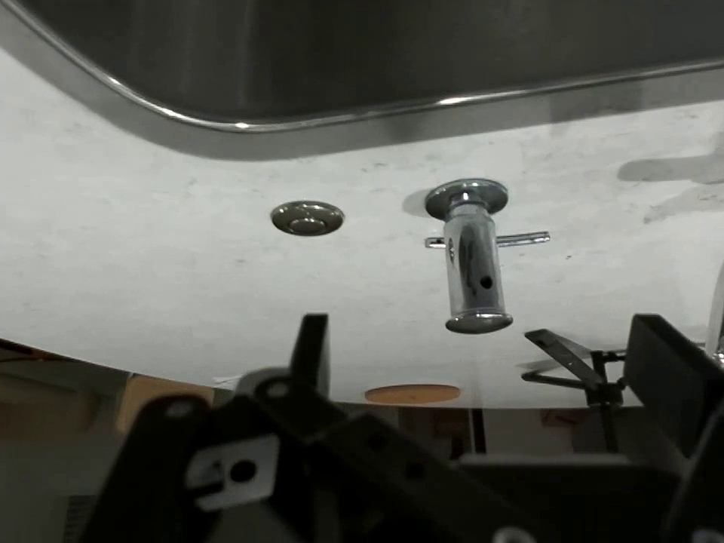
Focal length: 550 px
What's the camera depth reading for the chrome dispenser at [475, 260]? 30.8 centimeters
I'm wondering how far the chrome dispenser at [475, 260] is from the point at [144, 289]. 30.5 centimeters
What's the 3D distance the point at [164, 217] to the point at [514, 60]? 23.1 centimeters
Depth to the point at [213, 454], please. 11.0 centimeters
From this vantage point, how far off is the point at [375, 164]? 29.8 centimeters
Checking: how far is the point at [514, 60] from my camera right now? 22.7 centimeters
